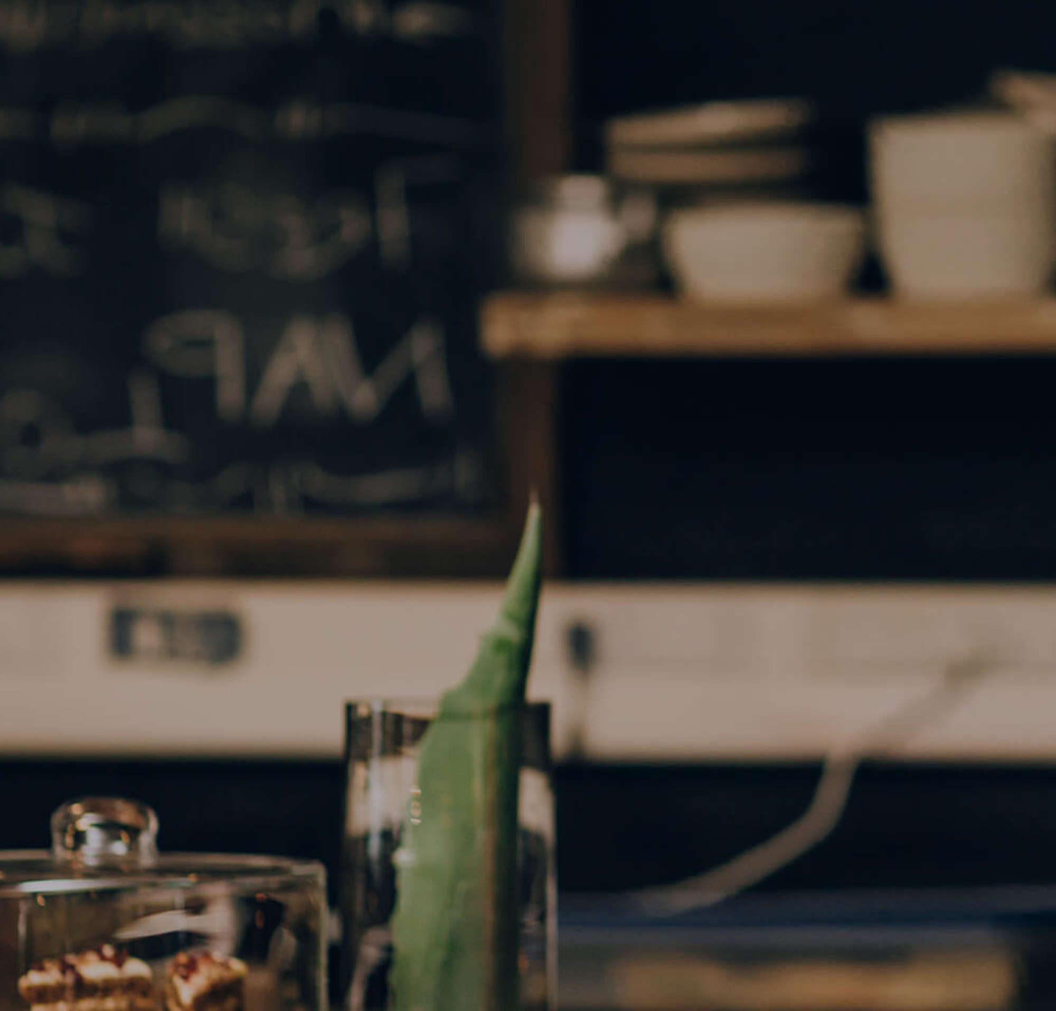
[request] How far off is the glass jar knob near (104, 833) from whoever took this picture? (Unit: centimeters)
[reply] roughly 90.3 centimeters
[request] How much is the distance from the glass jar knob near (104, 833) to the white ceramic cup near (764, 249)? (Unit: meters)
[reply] roughly 0.661 meters
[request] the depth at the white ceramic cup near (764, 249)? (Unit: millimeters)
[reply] roughly 1422 millimeters
